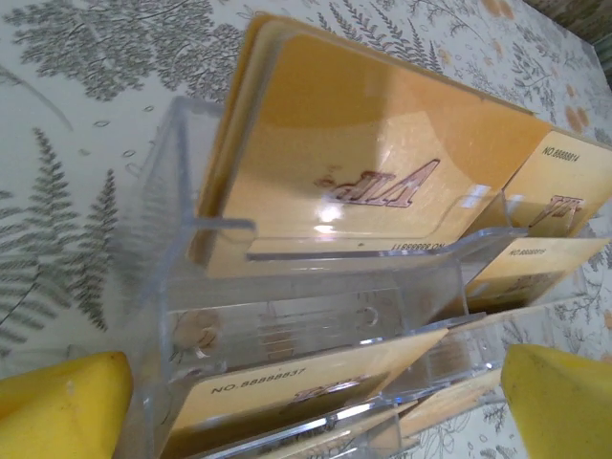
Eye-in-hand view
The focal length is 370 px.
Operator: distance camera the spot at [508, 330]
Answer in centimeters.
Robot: The spot at [508, 330] sits about 26cm away.
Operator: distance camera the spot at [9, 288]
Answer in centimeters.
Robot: The spot at [9, 288] sits about 12cm away.
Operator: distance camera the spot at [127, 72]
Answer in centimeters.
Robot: The spot at [127, 72] sits about 16cm away.
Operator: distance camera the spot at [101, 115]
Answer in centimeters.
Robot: The spot at [101, 115] sits about 15cm away.
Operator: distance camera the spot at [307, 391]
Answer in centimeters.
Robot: The spot at [307, 391] sits about 11cm away.
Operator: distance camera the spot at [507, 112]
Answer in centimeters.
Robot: The spot at [507, 112] sits about 9cm away.
